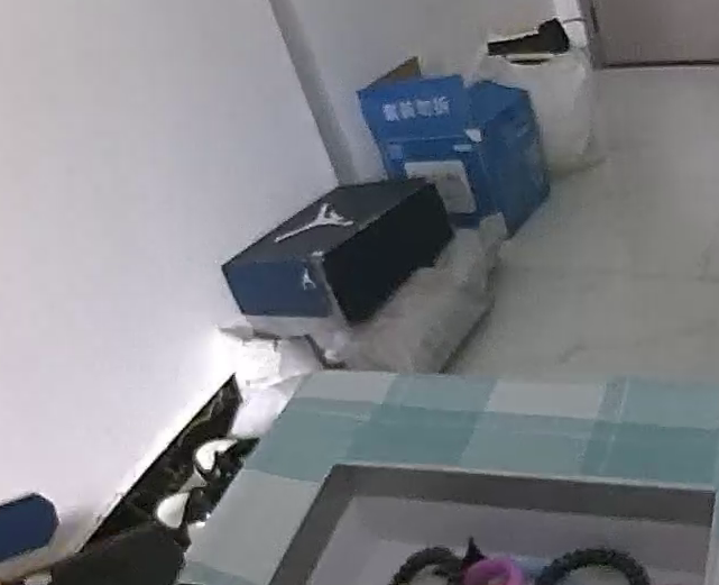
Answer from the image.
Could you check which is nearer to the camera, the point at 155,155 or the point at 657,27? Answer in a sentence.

It looks like the point at 155,155 is nearer.

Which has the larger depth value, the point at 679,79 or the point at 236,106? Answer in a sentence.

My answer is the point at 679,79.

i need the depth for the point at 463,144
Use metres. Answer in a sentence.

That's 1.41 m.

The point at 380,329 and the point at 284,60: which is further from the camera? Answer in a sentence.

The point at 284,60 is deeper.

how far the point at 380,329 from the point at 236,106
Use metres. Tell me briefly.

Best guess: 0.52 m.

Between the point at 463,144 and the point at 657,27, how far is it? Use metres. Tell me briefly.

Approximately 1.34 m.

